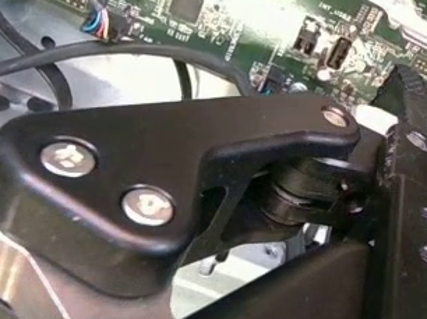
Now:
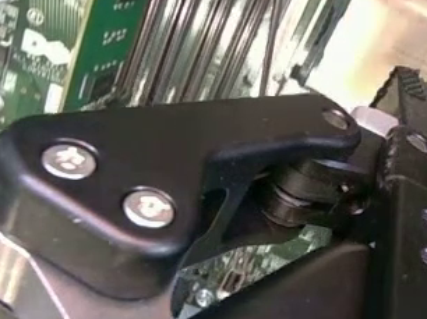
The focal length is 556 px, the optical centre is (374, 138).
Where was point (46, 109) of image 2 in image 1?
out of view
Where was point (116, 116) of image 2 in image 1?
on the gripper
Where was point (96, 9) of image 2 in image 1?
out of view
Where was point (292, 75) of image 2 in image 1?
out of view
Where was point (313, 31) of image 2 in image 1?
out of view
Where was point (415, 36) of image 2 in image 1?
out of view
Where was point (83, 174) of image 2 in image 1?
on the gripper
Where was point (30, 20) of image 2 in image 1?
out of view
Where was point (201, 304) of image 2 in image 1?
hidden
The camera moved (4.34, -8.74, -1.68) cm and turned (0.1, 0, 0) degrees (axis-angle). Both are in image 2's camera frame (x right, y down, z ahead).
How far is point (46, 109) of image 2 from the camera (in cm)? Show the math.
In image 1: out of view, so can't triangulate
Estimated depth ≈ 19.7 cm
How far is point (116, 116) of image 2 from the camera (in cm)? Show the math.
In image 1: it moves with the camera, so can't triangulate
Estimated depth ≈ 8.2 cm
